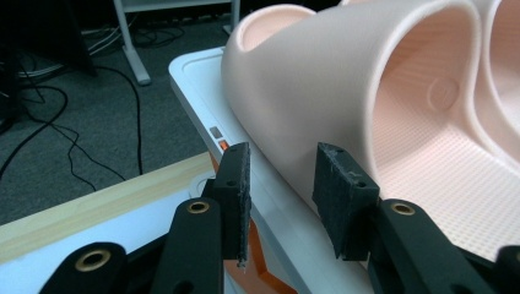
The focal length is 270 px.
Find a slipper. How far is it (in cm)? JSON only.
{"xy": [355, 80], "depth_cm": 10.1}
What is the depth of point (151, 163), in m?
1.171
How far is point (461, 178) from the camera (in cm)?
11.8
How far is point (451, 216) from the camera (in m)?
0.107
